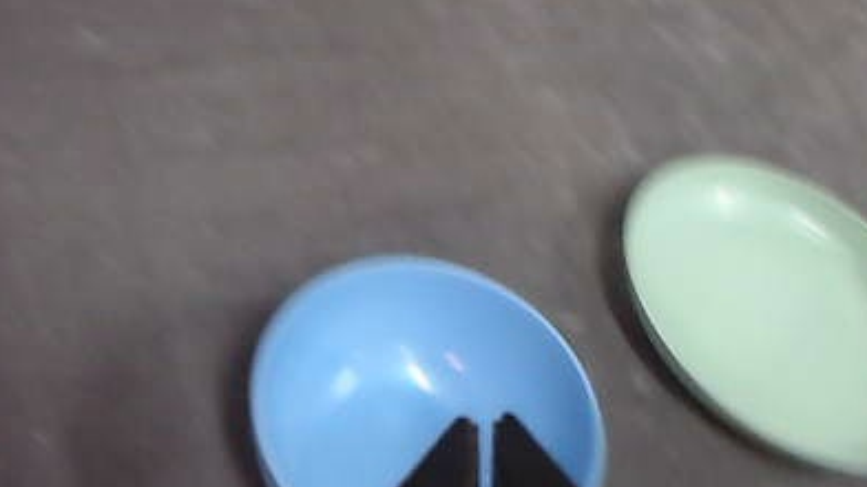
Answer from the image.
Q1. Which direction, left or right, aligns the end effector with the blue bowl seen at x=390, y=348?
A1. left

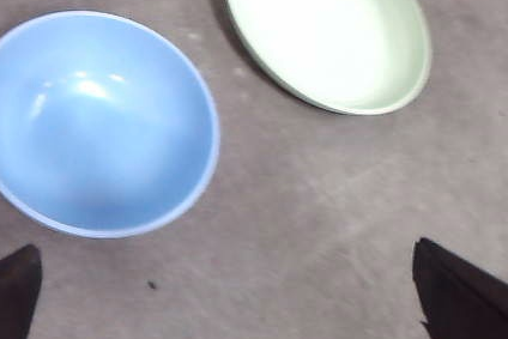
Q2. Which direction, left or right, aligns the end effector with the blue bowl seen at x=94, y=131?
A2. left

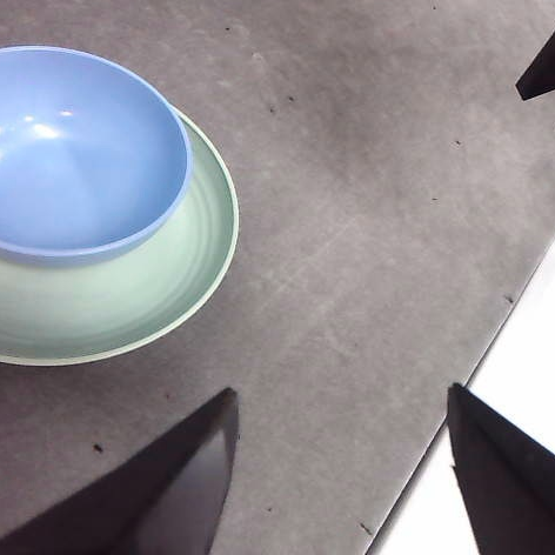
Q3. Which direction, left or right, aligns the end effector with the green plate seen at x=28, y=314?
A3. left

